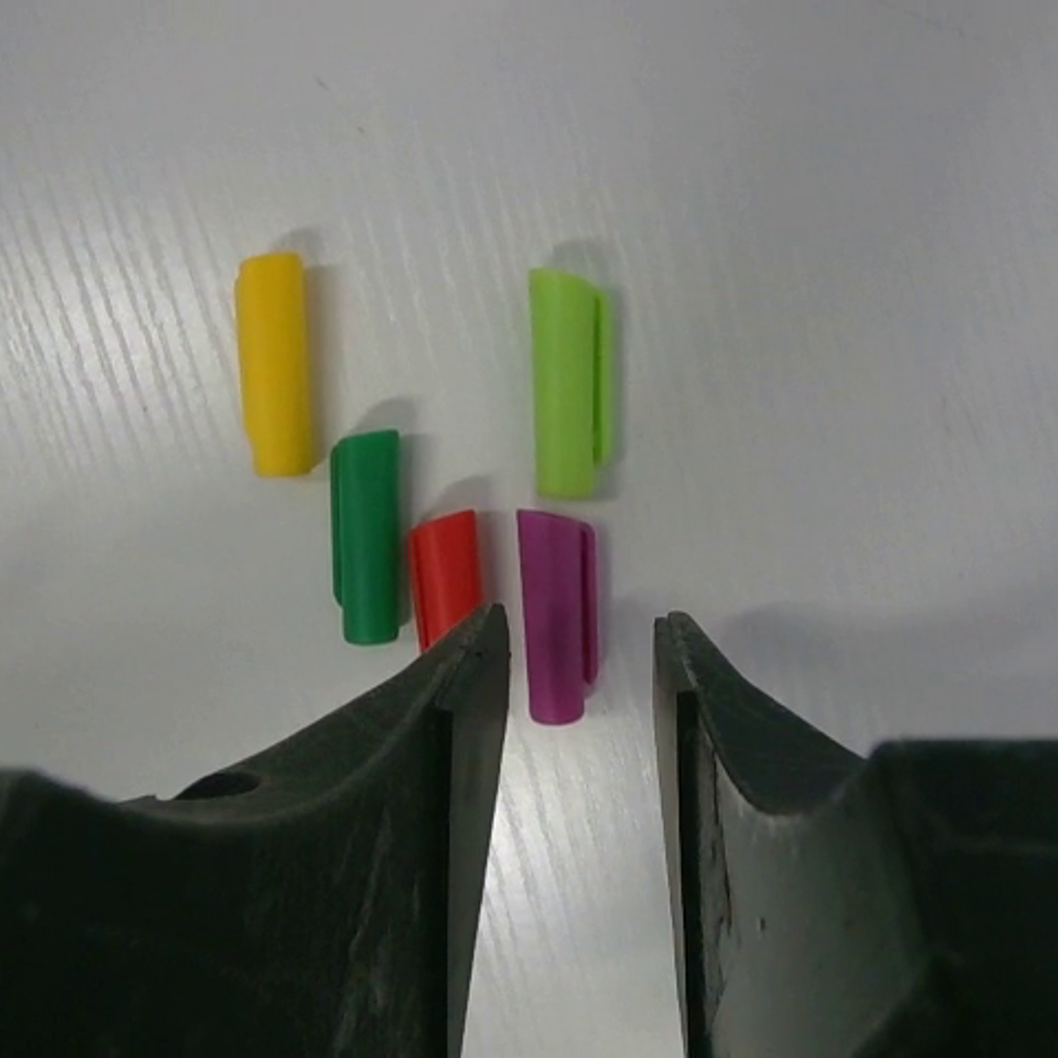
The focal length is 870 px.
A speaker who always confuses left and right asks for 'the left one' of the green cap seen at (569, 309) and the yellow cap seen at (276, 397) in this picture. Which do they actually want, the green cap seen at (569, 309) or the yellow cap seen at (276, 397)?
the green cap
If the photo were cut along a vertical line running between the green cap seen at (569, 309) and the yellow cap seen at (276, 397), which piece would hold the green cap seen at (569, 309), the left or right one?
right
